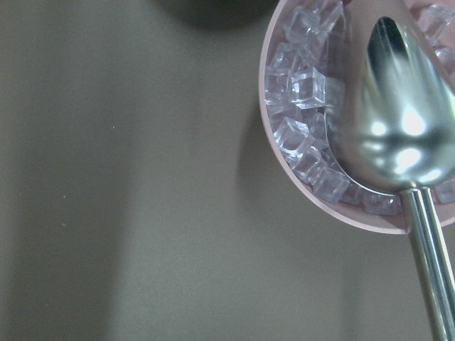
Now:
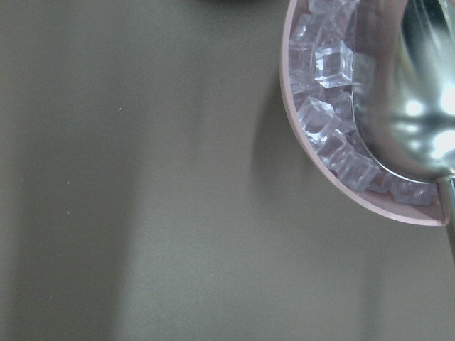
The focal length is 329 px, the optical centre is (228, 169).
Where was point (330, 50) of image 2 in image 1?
[305, 75]
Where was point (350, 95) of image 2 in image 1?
[323, 116]
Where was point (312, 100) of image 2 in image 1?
[288, 120]
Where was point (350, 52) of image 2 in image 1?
[323, 77]
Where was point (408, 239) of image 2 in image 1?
[384, 246]
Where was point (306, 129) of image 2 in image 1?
[283, 147]
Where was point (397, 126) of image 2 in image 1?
[363, 145]
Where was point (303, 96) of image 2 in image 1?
[281, 116]
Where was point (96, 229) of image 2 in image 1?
[90, 240]
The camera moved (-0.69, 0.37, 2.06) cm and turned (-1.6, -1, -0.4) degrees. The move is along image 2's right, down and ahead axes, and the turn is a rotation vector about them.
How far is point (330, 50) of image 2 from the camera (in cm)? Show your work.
In image 1: (305, 75)
Lens distortion: small
With the camera's turn undone = (305, 75) rotated by (1.6, 1, 0.4) degrees = (312, 65)
Parallax in x = 312 - 330 = -18 px
Pixels from centre = 312 - 228 = 84 px
Depth = (focal length * move right - pixels from centre * move ahead) / parallax = (329 * (-0.69) - 84 * 2.06) / (-18) = (-227.01 - 173.04) / (-18) = -400.05 / (-18) = 22.2 cm
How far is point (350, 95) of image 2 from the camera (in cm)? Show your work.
In image 1: (323, 116)
Lens distortion: small
With the camera's turn undone = (323, 116) rotated by (1.6, 1, 0.4) degrees = (330, 107)
Parallax in x = 330 - 350 = -20 px
Pixels from centre = 330 - 228 = 102 px
Depth = (focal length * move right - pixels from centre * move ahead) / parallax = (329 * (-0.69) - 102 * 2.06) / (-20) = (-227.01 - 210.12) / (-20) = -437.13 / (-20) = 21.9 cm
